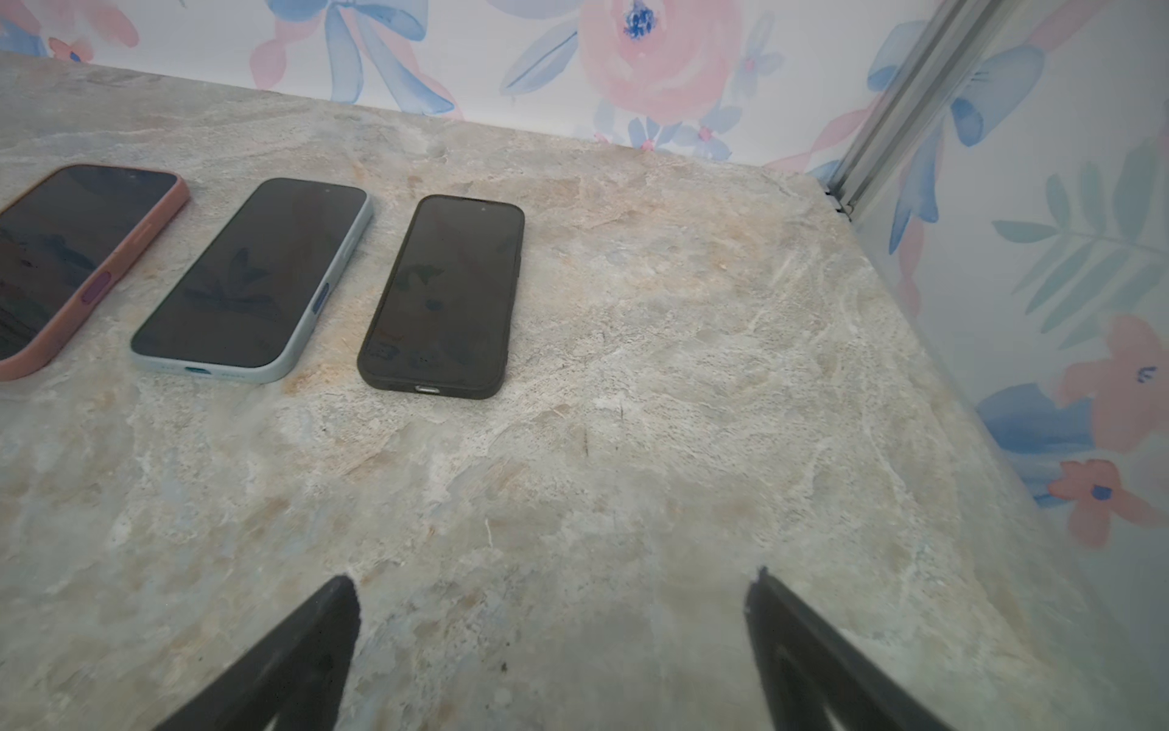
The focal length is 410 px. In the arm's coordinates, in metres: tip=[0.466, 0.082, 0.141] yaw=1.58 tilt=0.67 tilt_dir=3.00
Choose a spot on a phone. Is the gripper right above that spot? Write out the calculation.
Phone: at (233, 321)
Going straight down, the gripper lands at: (523, 524)
Offset right in the picture: about -0.154 m
Offset up in the picture: about 0.096 m
Picture right, in the arm's axes = (cos(yaw), sin(yaw)) = (cos(1.58), sin(1.58)) = (-0.009, 1.000)
Picture up, in the arm's axes = (-sin(yaw), cos(yaw)) = (-1.000, -0.009)
Move = offset right * picture right + offset up * picture up = -0.154 * (-0.009, 1.000) + 0.096 * (-1.000, -0.009) = (-0.095, -0.155) m
Target = tip + move = (0.466, 0.082) + (-0.095, -0.155) = (0.371, -0.073) m
Distance to move = sqrt((-0.095)^2 + (-0.155)^2) = 0.182 m
Lined up (within 0.02 m)? 0.182 >= 0.02, so no
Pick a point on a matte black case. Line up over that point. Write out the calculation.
Matte black case: at (391, 384)
Going straight down, the gripper lands at: (523, 524)
Offset right in the picture: about -0.067 m
Offset up in the picture: about 0.064 m
Picture right, in the arm's axes = (cos(yaw), sin(yaw)) = (cos(1.58), sin(1.58)) = (-0.009, 1.000)
Picture up, in the arm's axes = (-sin(yaw), cos(yaw)) = (-1.000, -0.009)
Move = offset right * picture right + offset up * picture up = -0.067 * (-0.009, 1.000) + 0.064 * (-1.000, -0.009) = (-0.063, -0.068) m
Target = tip + move = (0.466, 0.082) + (-0.063, -0.068) = (0.403, 0.014) m
Distance to move = sqrt((-0.063)^2 + (-0.068)^2) = 0.093 m
Already lined up (within 0.02 m)? 0.093 >= 0.02, so no
